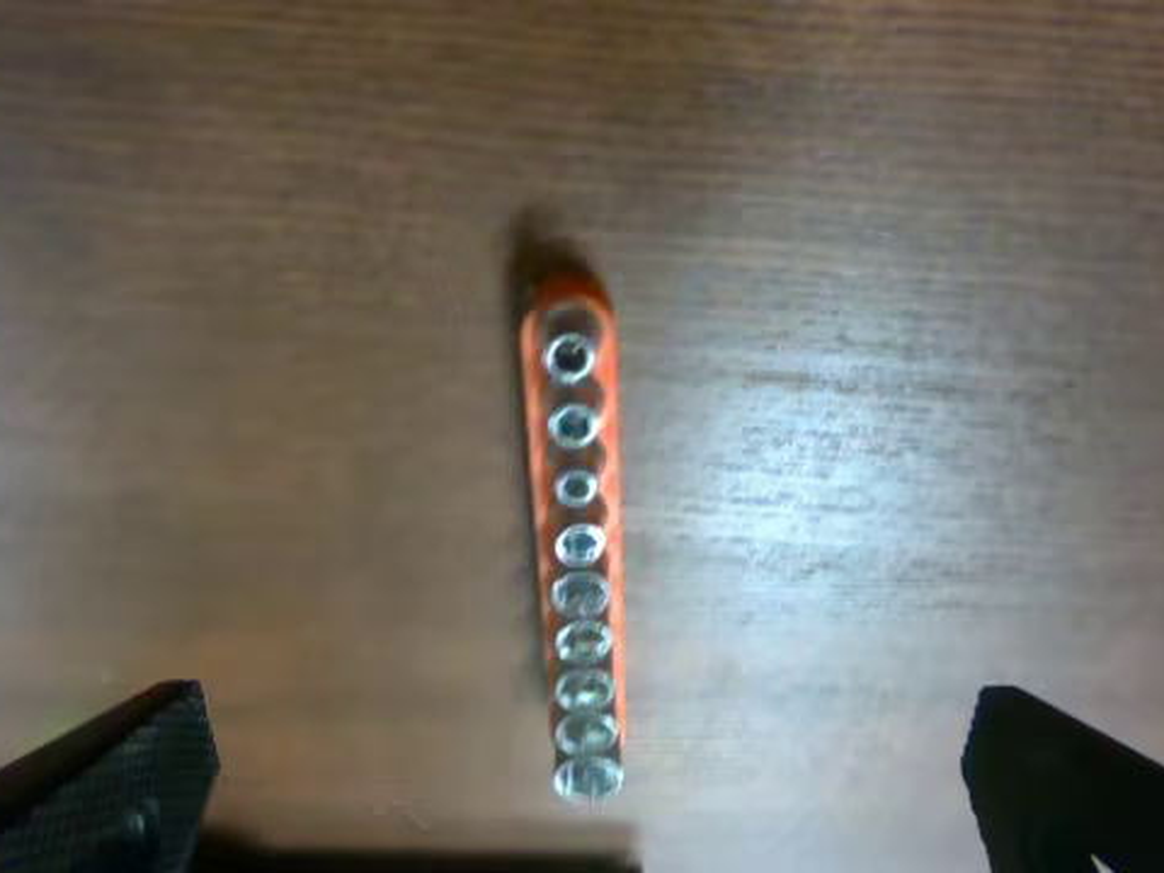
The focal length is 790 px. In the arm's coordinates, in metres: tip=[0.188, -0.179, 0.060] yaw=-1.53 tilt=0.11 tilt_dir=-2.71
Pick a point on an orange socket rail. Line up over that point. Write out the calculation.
Orange socket rail: at (568, 326)
Spot straight below the gripper: (568, 482)
Offset right in the picture ≈ 0.000 m
Offset up in the picture ≈ 0.027 m
Picture right, in the arm's axes = (cos(yaw), sin(yaw)) = (cos(-1.53), sin(-1.53)) = (0.041, -0.999)
Picture up, in the arm's axes = (-sin(yaw), cos(yaw)) = (0.999, 0.041)
Move = offset right × picture right + offset up × picture up = 0.000 × (0.041, -0.999) + 0.027 × (0.999, 0.041) = (0.027, 0.001) m
New position = tip + move = (0.188, -0.179) + (0.027, 0.001) = (0.215, -0.178) m
Length of the move = √(0.027² + 0.001²) = 0.027 m
Lined up before moving (within 0.02 m)? 0.027 ≥ 0.02, so no
